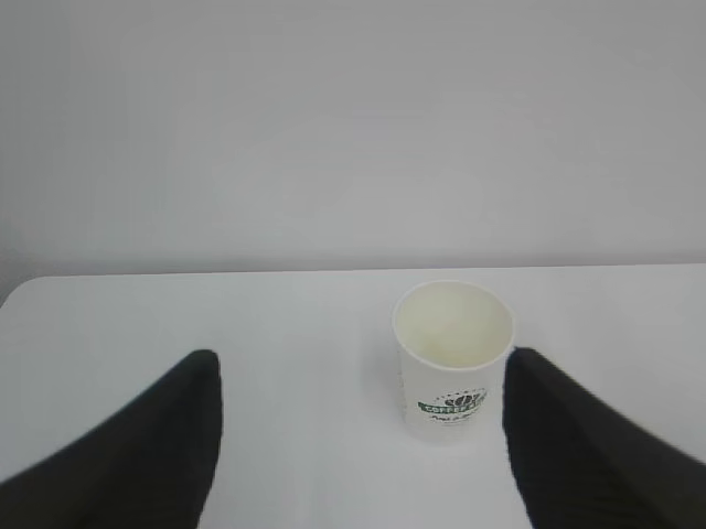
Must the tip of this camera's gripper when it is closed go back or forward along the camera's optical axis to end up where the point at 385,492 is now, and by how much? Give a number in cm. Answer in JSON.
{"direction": "forward", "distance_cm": 30.0}

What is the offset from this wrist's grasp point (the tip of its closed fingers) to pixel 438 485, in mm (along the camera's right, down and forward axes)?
(64, 154, 304)

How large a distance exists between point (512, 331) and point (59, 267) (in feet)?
1.750

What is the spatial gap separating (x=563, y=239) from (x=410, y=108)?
0.834 feet

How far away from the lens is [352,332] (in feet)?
1.806

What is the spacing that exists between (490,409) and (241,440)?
8.51 inches

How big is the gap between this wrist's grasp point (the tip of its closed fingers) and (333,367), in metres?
0.404

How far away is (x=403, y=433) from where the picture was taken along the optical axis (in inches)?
18.13

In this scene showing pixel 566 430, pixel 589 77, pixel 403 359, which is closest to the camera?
pixel 566 430

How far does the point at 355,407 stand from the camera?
48.1 cm

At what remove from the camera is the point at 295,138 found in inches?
21.27

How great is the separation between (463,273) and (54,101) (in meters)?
0.452

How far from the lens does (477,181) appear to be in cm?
57.9

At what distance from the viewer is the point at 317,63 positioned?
1.610 feet

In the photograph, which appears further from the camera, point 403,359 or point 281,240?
point 281,240

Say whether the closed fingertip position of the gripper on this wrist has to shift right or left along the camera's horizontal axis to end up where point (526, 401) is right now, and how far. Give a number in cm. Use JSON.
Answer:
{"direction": "right", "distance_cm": 3.1}

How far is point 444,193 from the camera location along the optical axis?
58.8 cm

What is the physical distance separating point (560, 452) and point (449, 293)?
1.133ft

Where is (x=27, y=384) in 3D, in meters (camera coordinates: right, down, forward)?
(-0.297, 0.125, 0.499)

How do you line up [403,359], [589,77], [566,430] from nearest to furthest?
1. [566,430]
2. [403,359]
3. [589,77]

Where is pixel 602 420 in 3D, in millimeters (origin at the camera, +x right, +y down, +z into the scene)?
(40, 28, 88)

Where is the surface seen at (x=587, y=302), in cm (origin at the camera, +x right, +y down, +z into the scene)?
(24.9, 5.9, 58.1)

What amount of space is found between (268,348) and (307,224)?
152 millimetres

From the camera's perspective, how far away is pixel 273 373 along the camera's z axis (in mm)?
509

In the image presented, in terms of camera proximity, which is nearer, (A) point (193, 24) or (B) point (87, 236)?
(A) point (193, 24)

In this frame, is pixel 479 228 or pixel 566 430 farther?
pixel 479 228

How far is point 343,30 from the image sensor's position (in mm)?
471
